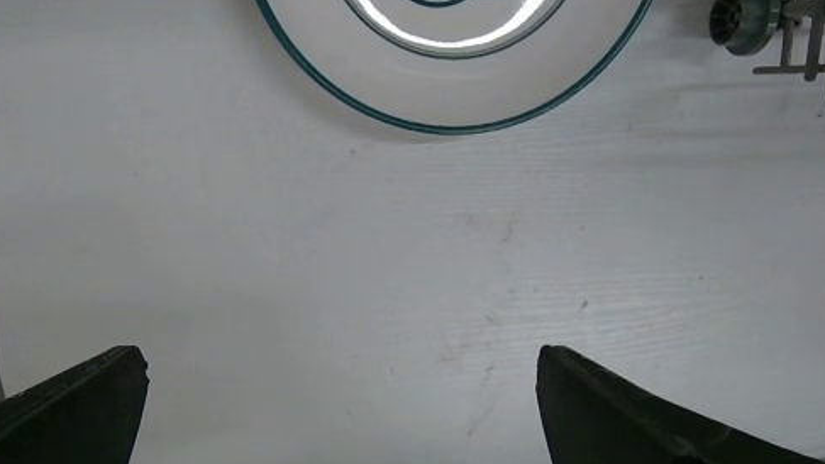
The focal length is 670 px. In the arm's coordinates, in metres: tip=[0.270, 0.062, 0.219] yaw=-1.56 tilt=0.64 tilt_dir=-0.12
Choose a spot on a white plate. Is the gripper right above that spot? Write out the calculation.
White plate: pixel (461, 9)
Spot straight below the gripper: (314, 219)
Gap right in the picture ≈ 0.073 m
Gap up in the picture ≈ 0.101 m
Picture right, in the arm's axes = (cos(yaw), sin(yaw)) = (cos(-1.56), sin(-1.56)) = (0.011, -1.000)
Picture up, in the arm's axes = (-sin(yaw), cos(yaw)) = (1.000, 0.011)
Move = gap right × picture right + gap up × picture up = 0.073 × (0.011, -1.000) + 0.101 × (1.000, 0.011) = (0.102, -0.072) m
Target = tip + move = (0.270, 0.062) + (0.102, -0.072) = (0.372, -0.010) m
Distance to move = √(0.102² + (-0.072)²) = 0.125 m
Lined up (within 0.02 m)? 0.125 ≥ 0.02, so no
